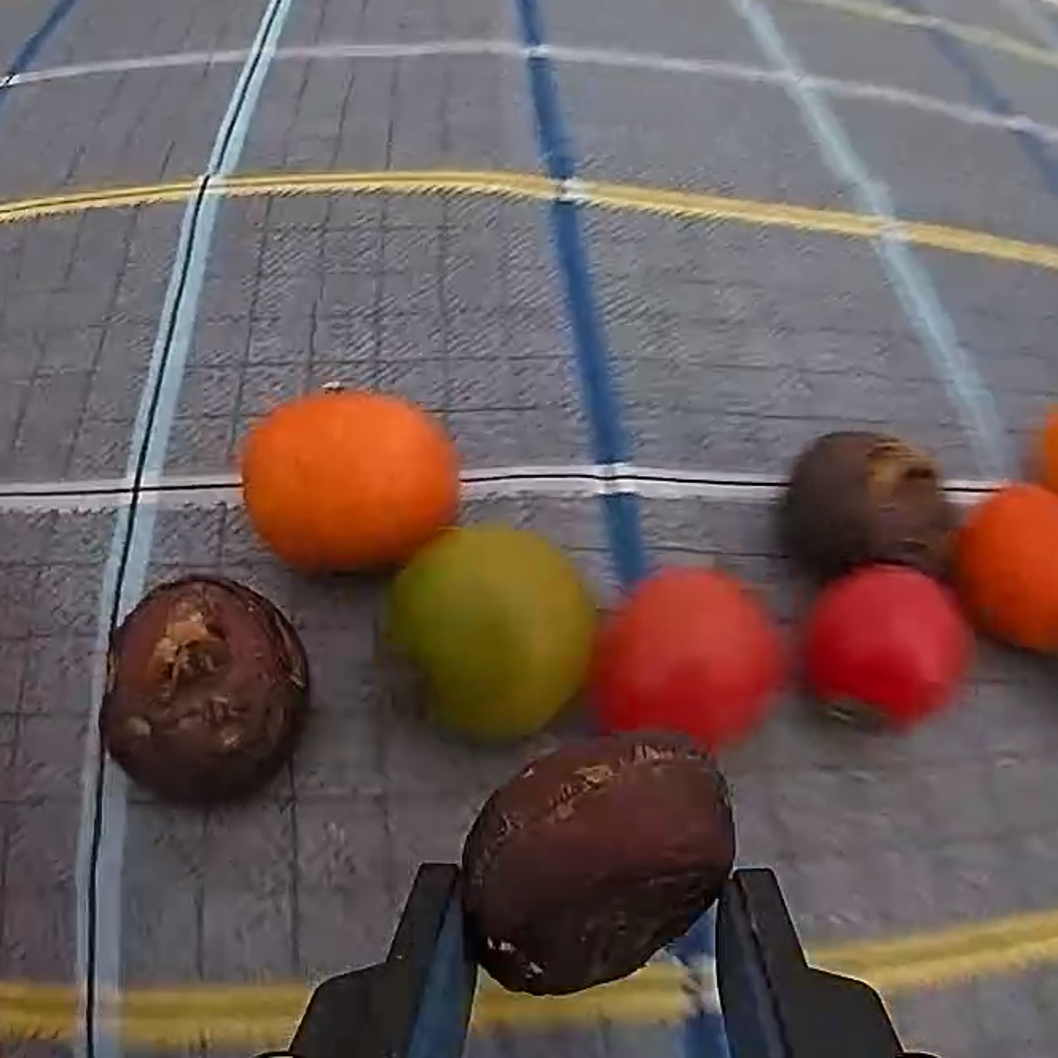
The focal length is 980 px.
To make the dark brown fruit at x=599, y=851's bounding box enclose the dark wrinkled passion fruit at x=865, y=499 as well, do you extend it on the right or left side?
right
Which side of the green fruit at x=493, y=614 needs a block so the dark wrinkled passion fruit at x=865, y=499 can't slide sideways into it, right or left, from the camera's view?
right
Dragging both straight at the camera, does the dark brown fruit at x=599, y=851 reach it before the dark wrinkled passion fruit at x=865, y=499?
yes
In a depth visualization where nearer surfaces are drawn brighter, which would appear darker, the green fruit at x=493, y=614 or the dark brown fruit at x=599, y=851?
the green fruit
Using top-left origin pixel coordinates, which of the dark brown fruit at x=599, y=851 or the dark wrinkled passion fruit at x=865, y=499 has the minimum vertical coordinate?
the dark wrinkled passion fruit
